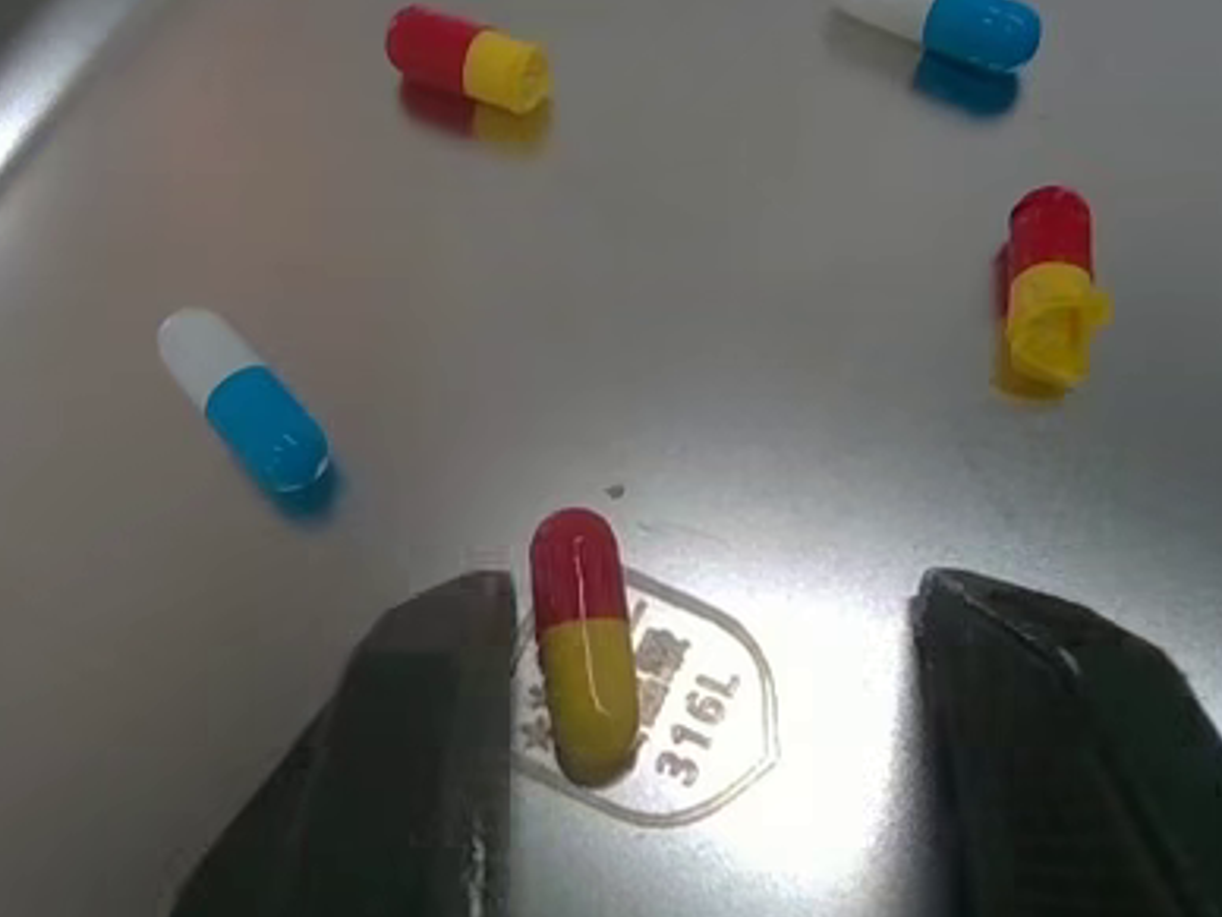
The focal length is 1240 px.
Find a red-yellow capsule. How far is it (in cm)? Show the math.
Pixel: (571, 559)
Edges: (570, 512), (599, 781)
Span in pixels = √((599 - 570)² + (781 - 512)²) = 271 px
Real span ≈ 2.3 cm
Depth = focal length × real span / span in pixels = 1240 × 2.3 / 271 = 10.5 cm
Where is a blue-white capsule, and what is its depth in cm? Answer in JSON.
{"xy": [256, 417], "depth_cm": 10.8}
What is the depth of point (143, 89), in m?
0.136
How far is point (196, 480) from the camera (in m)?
0.113
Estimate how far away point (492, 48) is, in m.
0.126
